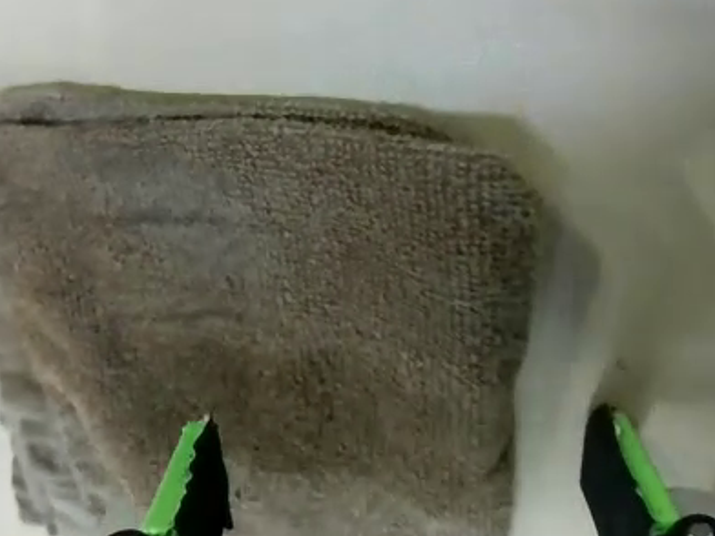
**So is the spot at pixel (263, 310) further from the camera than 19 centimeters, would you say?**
no

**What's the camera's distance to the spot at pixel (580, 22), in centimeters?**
The spot at pixel (580, 22) sits about 10.7 centimeters away.

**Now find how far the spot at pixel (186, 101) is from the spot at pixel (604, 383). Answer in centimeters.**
That's roughly 10.6 centimeters.

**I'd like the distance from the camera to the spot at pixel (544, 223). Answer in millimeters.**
It's 124 millimeters away.

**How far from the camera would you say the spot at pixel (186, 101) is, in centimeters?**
Looks like 13.1 centimeters.

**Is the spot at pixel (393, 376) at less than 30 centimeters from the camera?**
yes

